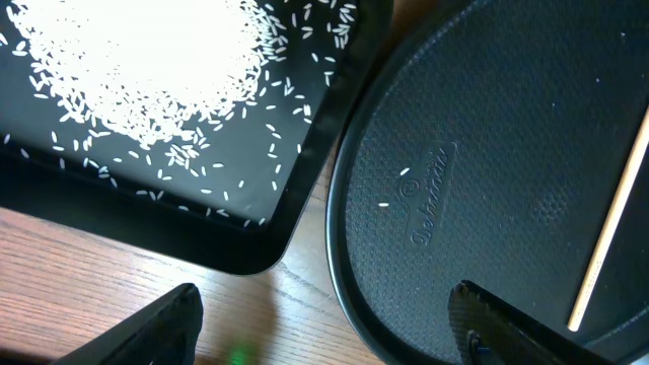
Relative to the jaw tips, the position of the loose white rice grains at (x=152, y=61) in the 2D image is higher.
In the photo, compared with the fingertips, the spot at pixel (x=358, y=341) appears lower.
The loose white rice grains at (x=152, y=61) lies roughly 6.7 inches from the fingertips.
